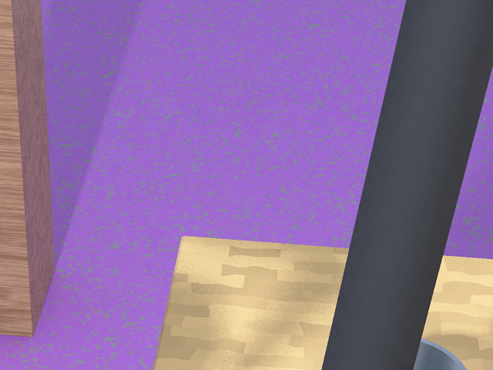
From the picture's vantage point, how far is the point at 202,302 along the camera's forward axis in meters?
1.127

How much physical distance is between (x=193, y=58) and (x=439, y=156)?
265.2 centimetres

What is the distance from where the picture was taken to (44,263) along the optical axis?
2586 mm

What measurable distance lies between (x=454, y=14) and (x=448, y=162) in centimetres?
6.5

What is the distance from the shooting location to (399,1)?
351.3 centimetres

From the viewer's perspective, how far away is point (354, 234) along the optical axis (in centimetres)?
68.8

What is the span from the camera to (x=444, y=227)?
2.215 ft

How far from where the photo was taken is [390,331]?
692 mm

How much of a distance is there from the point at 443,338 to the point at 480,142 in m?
1.979

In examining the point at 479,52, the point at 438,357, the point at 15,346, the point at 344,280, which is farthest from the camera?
the point at 15,346

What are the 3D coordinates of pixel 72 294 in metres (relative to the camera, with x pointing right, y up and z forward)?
(-0.283, -0.177, 2.632)

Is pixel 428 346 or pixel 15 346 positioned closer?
pixel 428 346

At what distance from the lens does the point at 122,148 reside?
2.999 m

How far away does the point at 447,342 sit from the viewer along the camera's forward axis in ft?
3.599

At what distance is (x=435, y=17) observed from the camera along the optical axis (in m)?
0.625

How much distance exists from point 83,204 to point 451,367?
6.459 ft

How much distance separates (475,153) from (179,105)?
57.7 centimetres

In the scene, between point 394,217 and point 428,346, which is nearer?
point 394,217

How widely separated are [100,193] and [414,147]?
224.9 cm

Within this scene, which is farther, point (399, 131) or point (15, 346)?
point (15, 346)

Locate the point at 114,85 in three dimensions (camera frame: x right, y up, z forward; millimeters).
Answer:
(-260, 197, 3189)

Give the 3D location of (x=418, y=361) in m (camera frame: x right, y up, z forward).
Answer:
(0.100, -0.102, 0.935)

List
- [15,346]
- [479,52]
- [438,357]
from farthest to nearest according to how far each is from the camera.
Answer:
1. [15,346]
2. [438,357]
3. [479,52]
